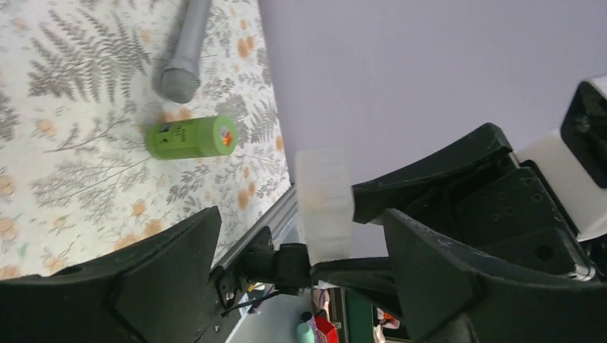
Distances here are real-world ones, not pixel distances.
Between the point at 180,176 and the point at 78,254, what's the distance? Roughly is fine. -> About 17 centimetres apart.
How much farther from the camera is the point at 180,176 than the point at 473,148? Roughly is fine. -> The point at 180,176 is 27 centimetres farther back.
Distance of the point at 550,184 from the lens? Roughly is fine. -> Close to 17 centimetres.
